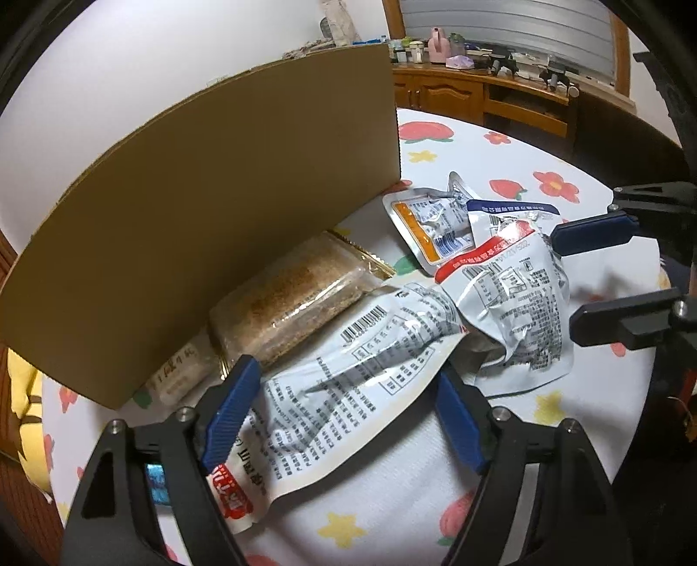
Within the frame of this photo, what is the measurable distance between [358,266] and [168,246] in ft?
0.344

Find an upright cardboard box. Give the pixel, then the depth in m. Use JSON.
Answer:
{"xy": [218, 218], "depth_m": 0.128}

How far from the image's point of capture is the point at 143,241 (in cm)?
10.3

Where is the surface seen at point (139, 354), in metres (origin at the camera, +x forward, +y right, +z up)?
(0.132, -0.133, -0.042)

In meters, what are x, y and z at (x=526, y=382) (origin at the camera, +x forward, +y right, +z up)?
(0.109, 0.093, -0.048)

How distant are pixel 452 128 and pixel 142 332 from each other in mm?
397

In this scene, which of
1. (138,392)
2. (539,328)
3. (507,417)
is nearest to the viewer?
(507,417)

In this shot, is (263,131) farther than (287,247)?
No

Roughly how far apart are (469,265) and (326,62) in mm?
137

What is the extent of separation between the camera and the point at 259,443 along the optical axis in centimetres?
10.5

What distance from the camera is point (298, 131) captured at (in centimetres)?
12.9

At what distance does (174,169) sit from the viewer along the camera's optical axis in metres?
0.095

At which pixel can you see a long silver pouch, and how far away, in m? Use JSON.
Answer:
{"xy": [340, 383], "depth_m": 0.112}

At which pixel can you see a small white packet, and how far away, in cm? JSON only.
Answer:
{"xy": [179, 375], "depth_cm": 13.5}

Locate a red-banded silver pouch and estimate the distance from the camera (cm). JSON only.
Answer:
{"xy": [514, 296], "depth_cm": 11.2}

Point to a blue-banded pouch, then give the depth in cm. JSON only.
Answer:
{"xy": [501, 213], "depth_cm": 14.8}

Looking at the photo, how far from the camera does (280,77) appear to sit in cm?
10.0

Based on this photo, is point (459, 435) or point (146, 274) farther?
point (146, 274)

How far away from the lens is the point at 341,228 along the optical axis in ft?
0.663

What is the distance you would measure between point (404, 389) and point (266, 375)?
0.222 feet

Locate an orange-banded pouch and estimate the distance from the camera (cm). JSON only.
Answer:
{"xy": [427, 222], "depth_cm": 16.5}

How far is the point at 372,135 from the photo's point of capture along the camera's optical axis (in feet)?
0.549

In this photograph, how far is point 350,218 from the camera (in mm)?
207
